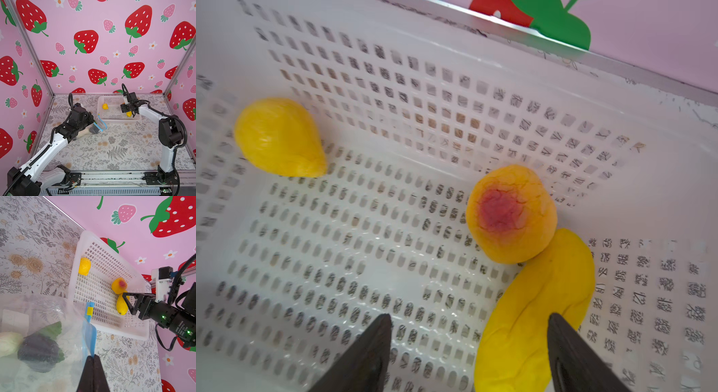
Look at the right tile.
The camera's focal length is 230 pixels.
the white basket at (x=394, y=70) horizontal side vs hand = left
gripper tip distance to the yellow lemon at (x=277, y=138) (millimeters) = 170
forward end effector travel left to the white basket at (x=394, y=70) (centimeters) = 9.8
